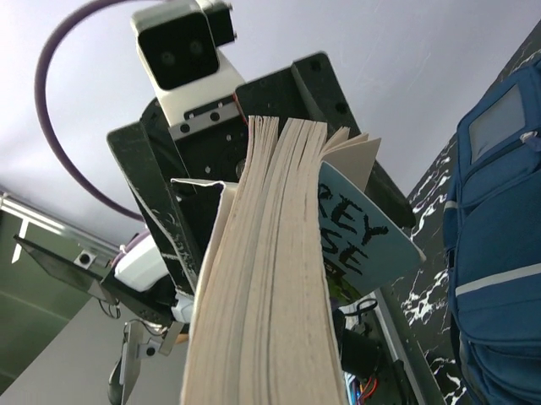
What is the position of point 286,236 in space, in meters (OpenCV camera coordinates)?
(0.003, 0.007, 0.078)

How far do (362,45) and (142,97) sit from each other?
0.47 meters

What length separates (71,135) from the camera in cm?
77.9

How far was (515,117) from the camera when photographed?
0.28 metres

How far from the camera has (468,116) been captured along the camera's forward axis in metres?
0.34

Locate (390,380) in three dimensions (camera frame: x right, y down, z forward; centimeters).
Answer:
(14.1, 21.2, 39.9)

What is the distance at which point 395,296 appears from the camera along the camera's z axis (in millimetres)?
454

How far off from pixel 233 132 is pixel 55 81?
73.3 centimetres

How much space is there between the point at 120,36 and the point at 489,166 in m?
0.69

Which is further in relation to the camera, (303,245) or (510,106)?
(510,106)

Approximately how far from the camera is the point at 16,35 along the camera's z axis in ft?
2.17

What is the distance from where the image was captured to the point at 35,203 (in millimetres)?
918

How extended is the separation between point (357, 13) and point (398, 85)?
0.16 m

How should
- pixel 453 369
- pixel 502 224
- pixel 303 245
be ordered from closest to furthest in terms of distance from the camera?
pixel 303 245 → pixel 502 224 → pixel 453 369

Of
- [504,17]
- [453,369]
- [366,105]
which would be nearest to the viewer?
[453,369]

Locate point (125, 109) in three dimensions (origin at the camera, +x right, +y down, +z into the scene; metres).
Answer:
(-0.334, -0.218, 0.739)

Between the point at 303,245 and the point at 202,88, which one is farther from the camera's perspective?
the point at 202,88

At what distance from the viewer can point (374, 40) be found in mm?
625

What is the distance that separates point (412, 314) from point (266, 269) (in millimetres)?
403

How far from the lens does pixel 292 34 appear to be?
24.94 inches

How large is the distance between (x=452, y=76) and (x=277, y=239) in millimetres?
702

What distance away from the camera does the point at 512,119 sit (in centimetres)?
28.3

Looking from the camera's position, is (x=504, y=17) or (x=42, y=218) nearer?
(x=504, y=17)
